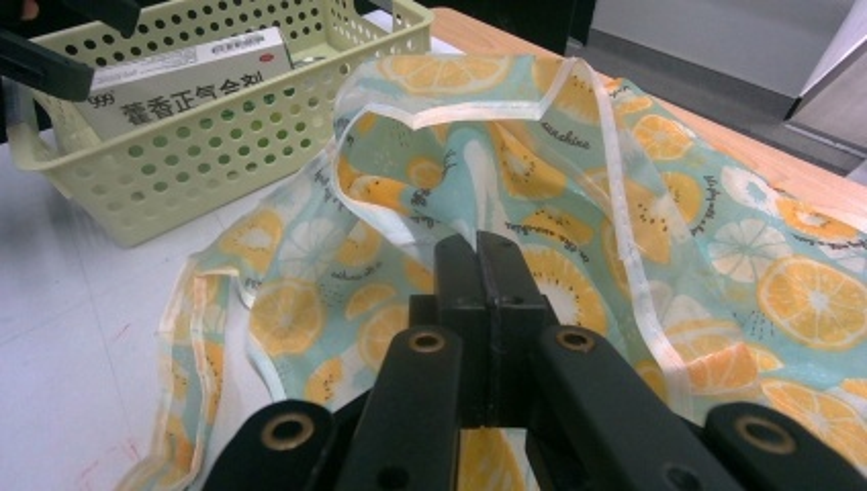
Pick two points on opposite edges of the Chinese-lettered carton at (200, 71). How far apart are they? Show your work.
Actual span ≈ 13.7 cm
Endpoints: (80, 112), (283, 44)
Span in the image = sqrt((283 - 80)^2 + (112 - 44)^2) = 214 px
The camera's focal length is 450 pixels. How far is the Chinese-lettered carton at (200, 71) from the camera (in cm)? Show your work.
Distance = focal length * actual span / span in the image = 450 * 13.7 / 214 = 28.8 cm
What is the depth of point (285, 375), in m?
0.226
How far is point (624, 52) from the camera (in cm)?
165.9
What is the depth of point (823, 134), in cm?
130.6
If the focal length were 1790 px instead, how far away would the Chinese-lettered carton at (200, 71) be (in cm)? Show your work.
Distance = focal length * actual span / span in the image = 1790 * 13.7 / 214 = 114.6 cm
